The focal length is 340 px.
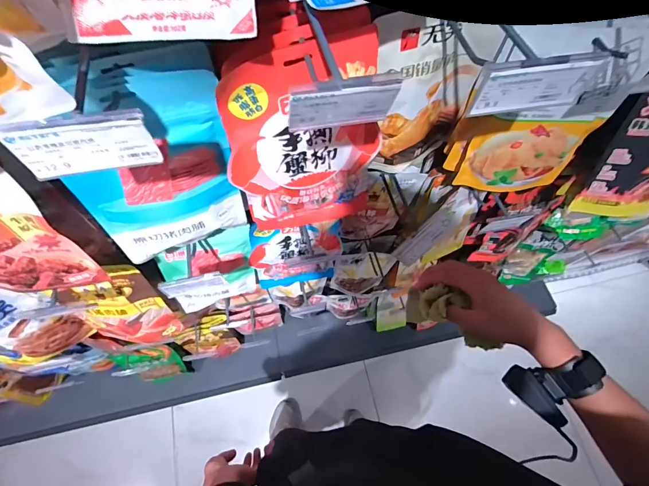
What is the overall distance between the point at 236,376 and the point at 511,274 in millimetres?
1050

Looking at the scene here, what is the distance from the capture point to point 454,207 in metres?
0.695

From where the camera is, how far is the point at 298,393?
138.2 cm

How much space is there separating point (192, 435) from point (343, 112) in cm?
149.2

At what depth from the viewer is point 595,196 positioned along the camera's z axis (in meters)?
0.545

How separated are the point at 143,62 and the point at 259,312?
928 mm

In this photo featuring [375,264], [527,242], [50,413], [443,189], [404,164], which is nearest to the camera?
[404,164]

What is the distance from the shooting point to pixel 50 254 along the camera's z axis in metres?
0.381

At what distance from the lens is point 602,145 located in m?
0.500

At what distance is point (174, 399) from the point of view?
4.116 ft

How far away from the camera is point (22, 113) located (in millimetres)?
207

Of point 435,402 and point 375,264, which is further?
point 435,402

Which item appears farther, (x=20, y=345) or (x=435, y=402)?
(x=435, y=402)

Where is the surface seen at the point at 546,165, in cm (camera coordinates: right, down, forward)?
(33.9, -11.8, 52.3)

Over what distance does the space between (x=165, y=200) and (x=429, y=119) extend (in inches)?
14.96

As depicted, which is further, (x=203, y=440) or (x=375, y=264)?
(x=203, y=440)

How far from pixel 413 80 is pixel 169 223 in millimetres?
358

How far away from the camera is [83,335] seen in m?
0.703

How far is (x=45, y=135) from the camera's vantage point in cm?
21.0

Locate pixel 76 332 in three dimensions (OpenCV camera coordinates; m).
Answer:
(-0.501, 0.180, 0.689)

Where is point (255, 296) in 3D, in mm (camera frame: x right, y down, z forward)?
(-197, 152, 980)

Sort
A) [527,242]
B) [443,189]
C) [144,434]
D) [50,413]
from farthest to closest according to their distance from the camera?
[144,434], [50,413], [527,242], [443,189]

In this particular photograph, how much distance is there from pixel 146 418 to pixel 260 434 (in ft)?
2.068
